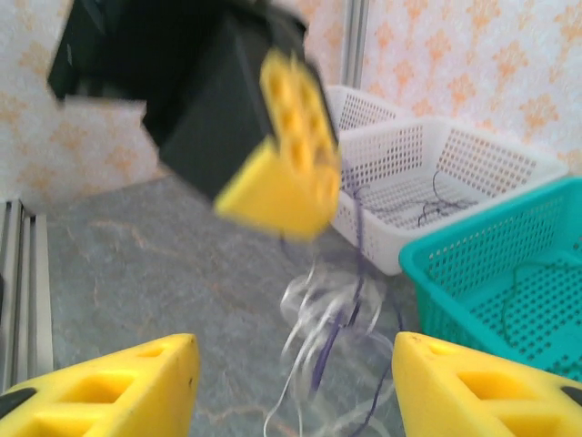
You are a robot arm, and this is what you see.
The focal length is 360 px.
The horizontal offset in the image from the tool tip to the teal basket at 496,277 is 0.26 m to the right.
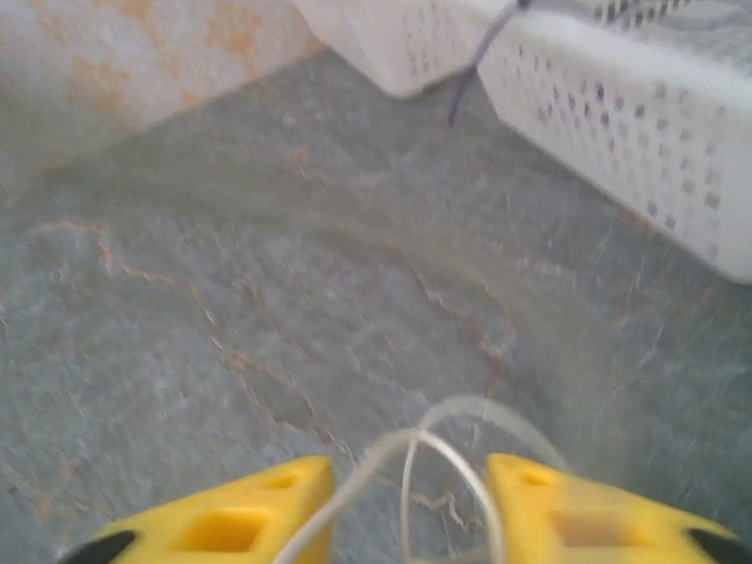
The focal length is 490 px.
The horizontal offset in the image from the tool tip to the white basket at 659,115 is 0.08 m to the right.
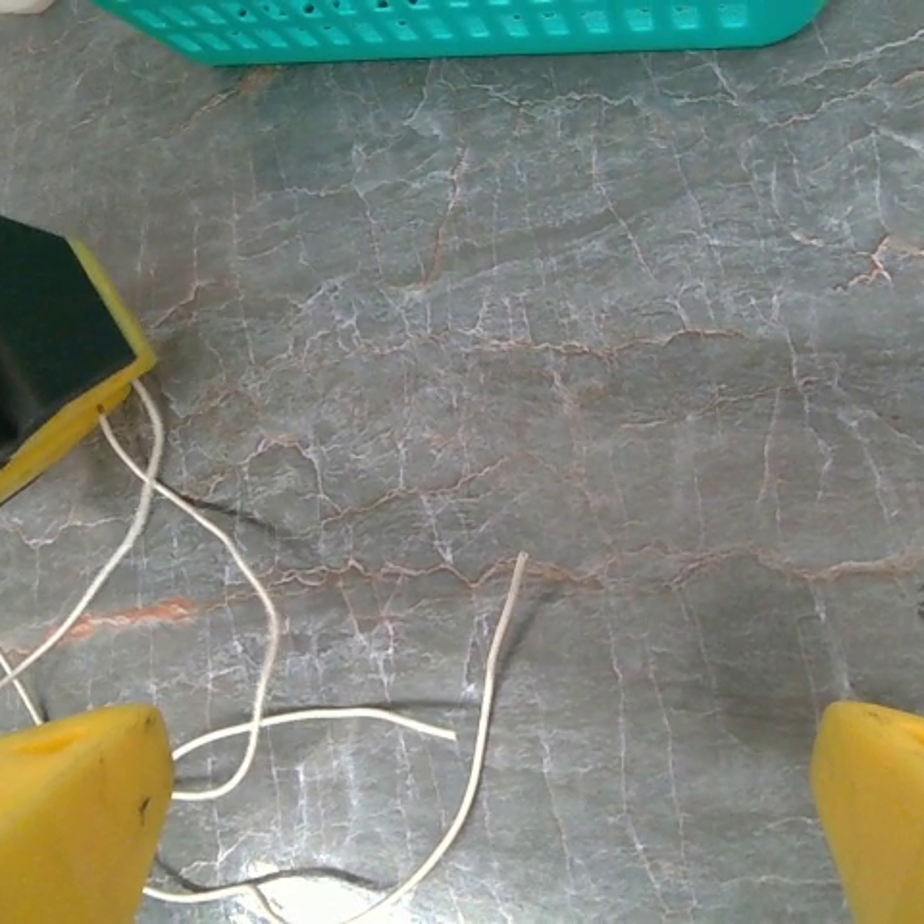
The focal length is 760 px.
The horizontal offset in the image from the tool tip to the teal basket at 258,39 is 0.07 m to the left.
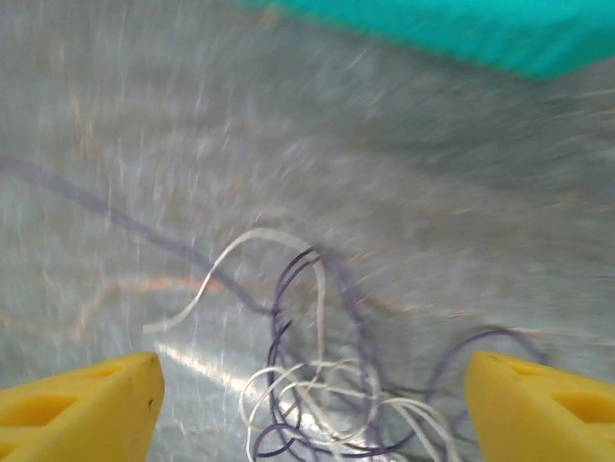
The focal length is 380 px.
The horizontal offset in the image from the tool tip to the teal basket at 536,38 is 0.08 m to the right.
